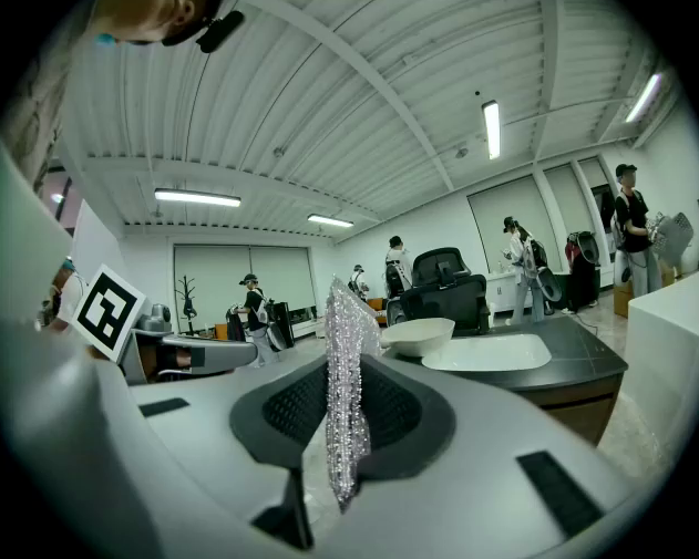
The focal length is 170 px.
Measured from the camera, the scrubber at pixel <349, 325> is 0.099 m away.
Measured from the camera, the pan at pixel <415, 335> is 0.775 m away.
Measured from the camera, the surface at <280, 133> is 1.412 m away.
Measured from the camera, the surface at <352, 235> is 4.717 m away.
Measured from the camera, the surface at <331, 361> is 0.091 m away.
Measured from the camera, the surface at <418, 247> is 3.745 m away.
